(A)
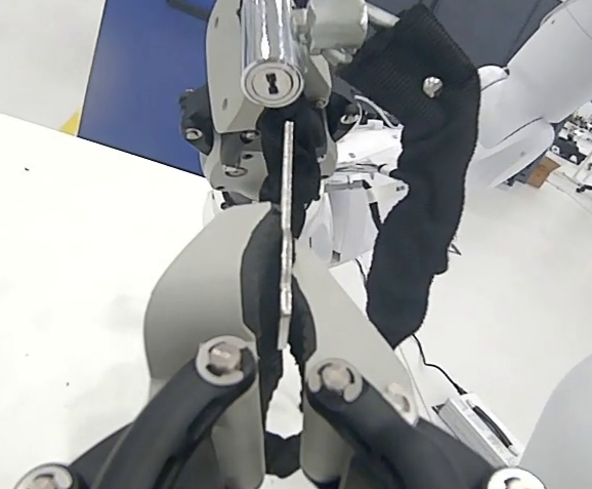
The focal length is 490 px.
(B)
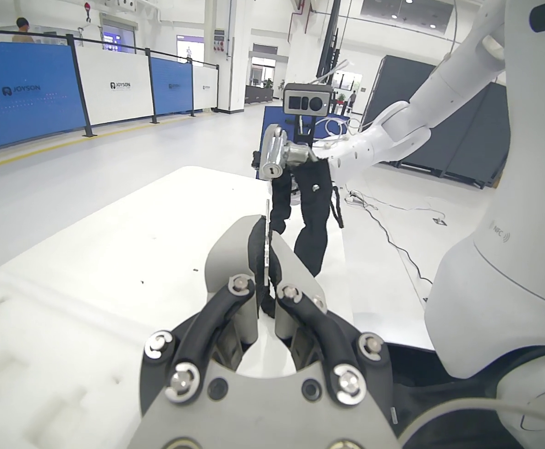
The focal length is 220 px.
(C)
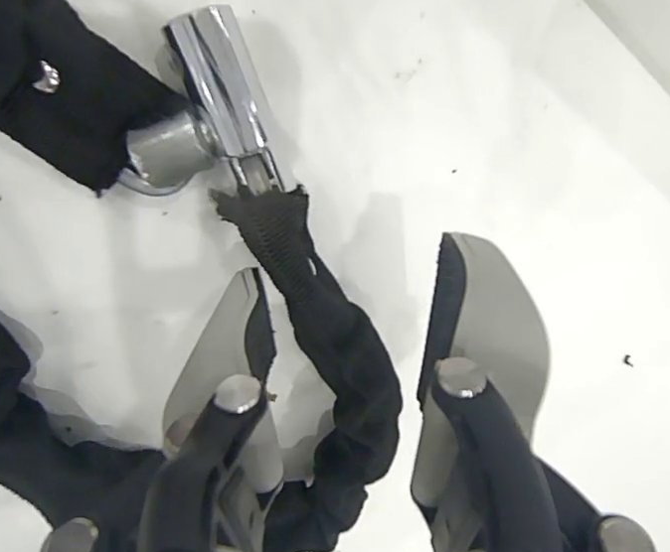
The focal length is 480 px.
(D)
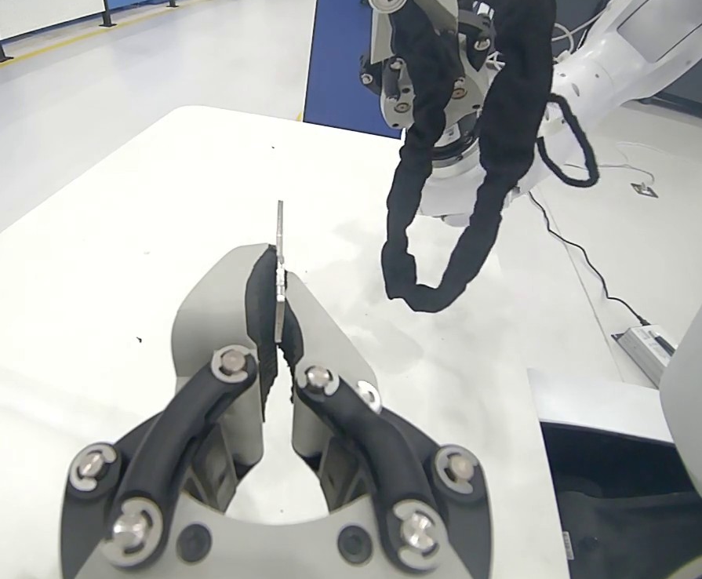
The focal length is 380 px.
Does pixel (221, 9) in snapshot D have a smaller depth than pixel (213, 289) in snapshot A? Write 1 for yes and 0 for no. 0
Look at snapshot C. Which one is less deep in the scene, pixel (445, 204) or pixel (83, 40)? pixel (83, 40)
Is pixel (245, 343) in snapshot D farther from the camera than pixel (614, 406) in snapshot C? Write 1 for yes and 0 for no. 0
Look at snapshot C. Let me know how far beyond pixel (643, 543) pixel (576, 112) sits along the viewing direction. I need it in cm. 9.6
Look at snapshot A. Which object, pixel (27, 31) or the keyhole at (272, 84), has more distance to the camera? pixel (27, 31)
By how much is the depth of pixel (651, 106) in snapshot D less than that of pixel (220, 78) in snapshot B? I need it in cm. 135.1
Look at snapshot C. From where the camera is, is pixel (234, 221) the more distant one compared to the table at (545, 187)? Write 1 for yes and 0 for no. 0
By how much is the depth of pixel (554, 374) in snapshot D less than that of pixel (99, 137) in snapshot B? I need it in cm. 207.2
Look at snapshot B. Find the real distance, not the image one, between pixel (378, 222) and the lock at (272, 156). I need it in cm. 215.9
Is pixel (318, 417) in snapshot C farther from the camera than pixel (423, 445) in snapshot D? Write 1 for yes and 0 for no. 1
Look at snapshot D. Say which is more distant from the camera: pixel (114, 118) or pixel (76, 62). pixel (76, 62)
